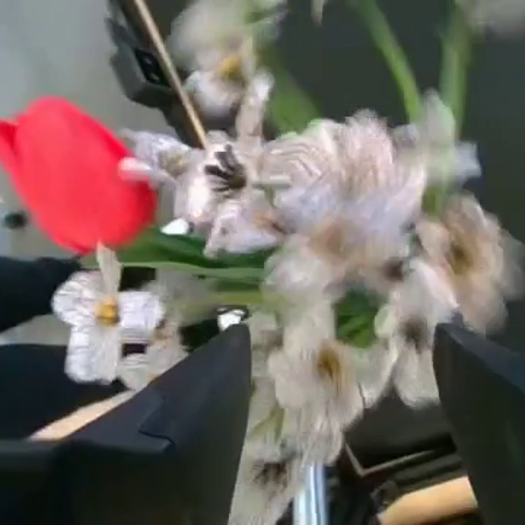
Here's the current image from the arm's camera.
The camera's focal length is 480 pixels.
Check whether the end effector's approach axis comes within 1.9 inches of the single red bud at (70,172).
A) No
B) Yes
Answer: A)
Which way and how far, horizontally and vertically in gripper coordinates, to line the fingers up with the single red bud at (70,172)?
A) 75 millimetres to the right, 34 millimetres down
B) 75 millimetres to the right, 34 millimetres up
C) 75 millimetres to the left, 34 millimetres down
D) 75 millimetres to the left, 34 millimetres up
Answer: D)
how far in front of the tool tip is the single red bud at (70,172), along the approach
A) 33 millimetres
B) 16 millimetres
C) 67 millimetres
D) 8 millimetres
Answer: A)
